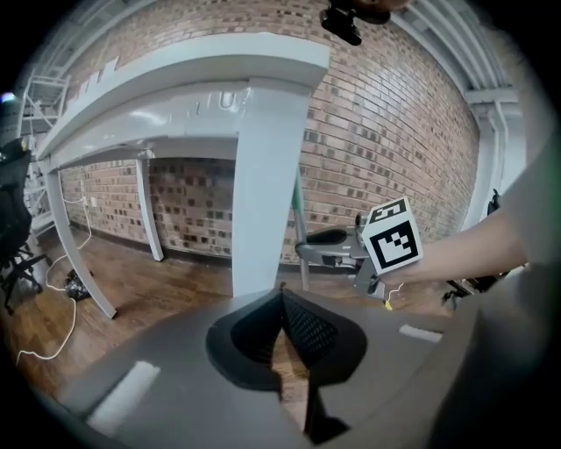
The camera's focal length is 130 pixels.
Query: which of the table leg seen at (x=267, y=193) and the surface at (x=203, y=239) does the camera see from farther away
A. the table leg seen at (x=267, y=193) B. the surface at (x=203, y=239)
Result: B
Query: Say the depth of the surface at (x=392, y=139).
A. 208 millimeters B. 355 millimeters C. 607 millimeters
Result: C
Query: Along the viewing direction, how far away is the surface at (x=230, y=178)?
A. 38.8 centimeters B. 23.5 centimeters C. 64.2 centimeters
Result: C
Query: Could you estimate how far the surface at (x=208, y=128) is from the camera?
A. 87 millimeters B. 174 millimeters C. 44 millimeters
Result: A
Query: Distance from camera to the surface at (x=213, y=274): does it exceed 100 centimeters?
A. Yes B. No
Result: B
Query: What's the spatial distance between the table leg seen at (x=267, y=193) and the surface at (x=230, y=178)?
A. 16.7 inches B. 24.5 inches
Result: B
